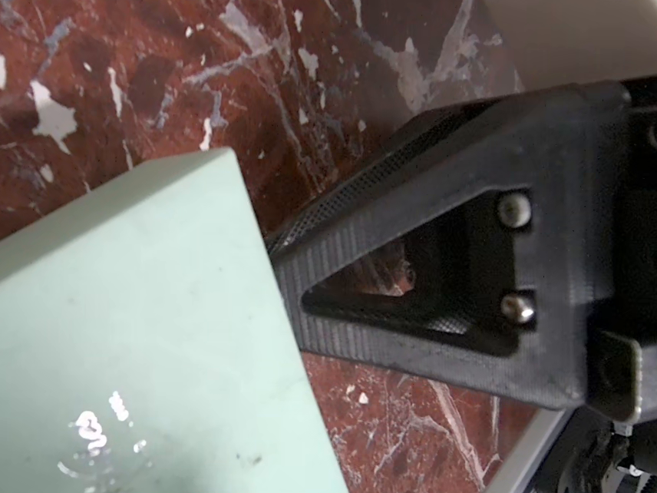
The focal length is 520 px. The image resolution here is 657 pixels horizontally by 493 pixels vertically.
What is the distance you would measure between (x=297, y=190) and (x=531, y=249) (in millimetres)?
67

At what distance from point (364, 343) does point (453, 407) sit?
0.13 metres

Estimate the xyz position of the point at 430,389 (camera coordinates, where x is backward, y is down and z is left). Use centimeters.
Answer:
(-22.2, 5.5, -3.9)

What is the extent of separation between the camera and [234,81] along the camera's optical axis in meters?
0.14

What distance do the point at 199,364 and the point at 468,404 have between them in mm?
178

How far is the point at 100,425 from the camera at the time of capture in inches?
3.18

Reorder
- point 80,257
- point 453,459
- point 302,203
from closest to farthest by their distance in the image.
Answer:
point 80,257, point 302,203, point 453,459

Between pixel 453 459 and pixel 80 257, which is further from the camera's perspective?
pixel 453 459

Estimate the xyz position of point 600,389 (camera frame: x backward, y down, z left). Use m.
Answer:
(-0.131, 0.030, -0.058)

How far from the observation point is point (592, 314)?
0.13m

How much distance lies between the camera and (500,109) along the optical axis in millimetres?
128

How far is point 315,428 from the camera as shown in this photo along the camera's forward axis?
0.395ft

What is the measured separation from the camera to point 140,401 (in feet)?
0.28

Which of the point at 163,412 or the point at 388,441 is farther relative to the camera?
the point at 388,441

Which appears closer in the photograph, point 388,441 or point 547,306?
point 547,306

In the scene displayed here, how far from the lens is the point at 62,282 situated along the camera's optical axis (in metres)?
0.07

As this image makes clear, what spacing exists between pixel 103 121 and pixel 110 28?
0.02 meters

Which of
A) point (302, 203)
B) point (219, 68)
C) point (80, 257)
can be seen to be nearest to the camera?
point (80, 257)

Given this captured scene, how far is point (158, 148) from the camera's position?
4.96 inches

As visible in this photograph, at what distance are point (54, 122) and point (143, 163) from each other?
2.2 cm

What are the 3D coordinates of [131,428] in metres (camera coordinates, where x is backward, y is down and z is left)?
(-0.085, 0.031, 0.035)

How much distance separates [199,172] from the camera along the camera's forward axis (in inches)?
3.72

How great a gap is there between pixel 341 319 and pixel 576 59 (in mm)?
88
